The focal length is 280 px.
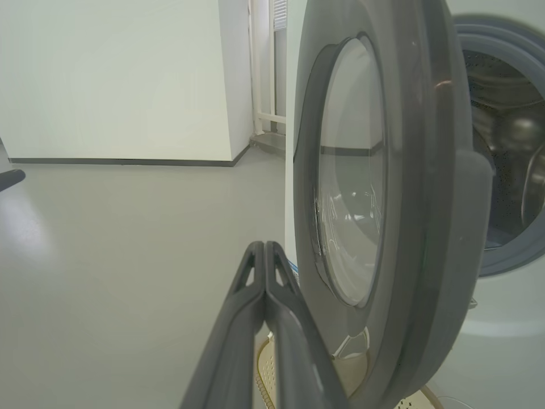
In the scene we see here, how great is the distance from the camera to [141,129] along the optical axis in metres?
1.654

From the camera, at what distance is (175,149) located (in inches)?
67.92

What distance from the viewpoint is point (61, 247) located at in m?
0.941

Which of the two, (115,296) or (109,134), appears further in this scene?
(109,134)

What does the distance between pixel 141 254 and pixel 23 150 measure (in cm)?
154.4

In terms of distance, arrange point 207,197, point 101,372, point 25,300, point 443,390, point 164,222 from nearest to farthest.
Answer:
point 443,390
point 101,372
point 25,300
point 164,222
point 207,197

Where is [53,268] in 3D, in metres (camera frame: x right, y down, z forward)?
(-0.707, 0.207, 0.841)

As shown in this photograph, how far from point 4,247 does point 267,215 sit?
100.5 cm

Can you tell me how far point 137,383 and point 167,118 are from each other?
4.765 feet

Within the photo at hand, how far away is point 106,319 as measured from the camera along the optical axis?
674mm

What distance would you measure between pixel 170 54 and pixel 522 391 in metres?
1.772

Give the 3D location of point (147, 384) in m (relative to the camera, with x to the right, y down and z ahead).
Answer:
(-0.249, 0.360, 0.532)

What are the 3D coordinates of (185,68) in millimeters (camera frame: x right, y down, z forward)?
(-485, -758, 1502)

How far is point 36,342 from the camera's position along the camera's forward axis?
59.5 centimetres

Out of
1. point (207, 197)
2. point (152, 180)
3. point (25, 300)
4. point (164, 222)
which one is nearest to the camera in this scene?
point (25, 300)

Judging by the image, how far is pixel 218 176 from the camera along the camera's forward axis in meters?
1.590

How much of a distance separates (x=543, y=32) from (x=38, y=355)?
0.969 m

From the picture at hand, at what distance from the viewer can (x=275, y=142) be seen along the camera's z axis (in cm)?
188.2

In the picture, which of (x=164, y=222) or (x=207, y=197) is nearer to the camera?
(x=164, y=222)

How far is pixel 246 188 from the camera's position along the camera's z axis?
1431 millimetres

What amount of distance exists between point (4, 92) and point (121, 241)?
145.1 centimetres

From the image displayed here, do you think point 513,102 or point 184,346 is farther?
point 184,346

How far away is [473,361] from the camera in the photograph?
1.268 ft
